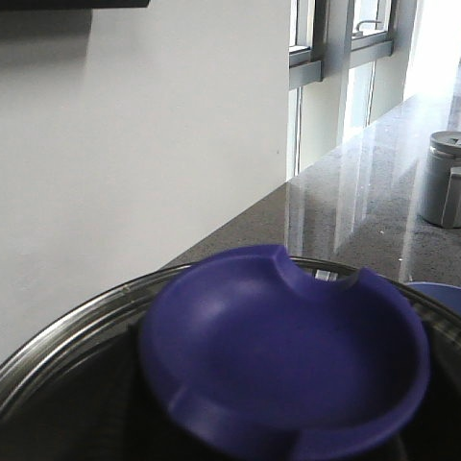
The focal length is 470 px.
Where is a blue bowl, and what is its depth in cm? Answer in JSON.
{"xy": [277, 362], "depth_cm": 10.4}
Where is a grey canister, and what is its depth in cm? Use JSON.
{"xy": [458, 156], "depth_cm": 64.5}
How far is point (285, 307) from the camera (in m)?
0.114
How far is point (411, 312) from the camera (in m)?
0.108
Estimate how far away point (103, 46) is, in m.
0.414
